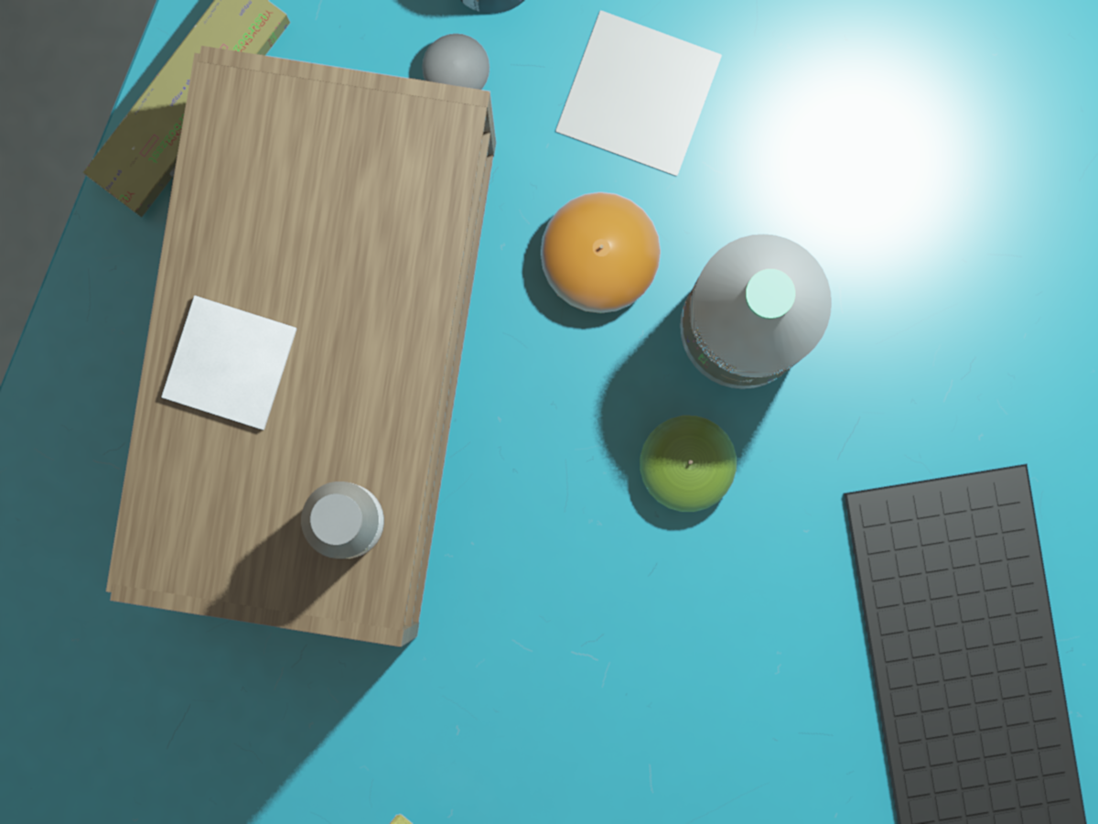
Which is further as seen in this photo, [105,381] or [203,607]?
[105,381]

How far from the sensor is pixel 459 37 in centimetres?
244.2

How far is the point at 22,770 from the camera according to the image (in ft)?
8.068

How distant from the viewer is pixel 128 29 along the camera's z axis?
328.3 cm

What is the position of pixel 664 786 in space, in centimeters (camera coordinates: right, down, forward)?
(8.1, 26.2, 245.9)

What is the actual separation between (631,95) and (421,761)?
0.490m

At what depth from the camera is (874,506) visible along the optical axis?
2.450m

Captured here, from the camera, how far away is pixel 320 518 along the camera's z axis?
81.67 inches

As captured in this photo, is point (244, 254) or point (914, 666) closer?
point (244, 254)

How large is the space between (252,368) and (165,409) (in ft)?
0.200

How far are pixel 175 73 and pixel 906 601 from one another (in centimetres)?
62.7

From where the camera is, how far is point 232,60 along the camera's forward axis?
2202 mm

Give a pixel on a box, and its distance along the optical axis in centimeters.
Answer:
[162,104], 243.8 centimeters

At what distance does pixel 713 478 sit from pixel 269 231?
1.283 feet

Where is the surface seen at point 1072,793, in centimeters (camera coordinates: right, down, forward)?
(36.5, 26.5, 244.5)

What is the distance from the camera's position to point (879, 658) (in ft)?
8.033

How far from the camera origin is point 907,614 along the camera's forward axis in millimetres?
2447
